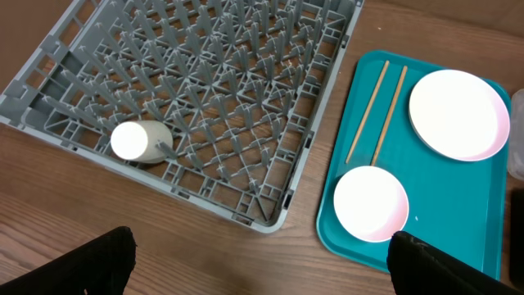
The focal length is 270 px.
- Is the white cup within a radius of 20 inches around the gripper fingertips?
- yes
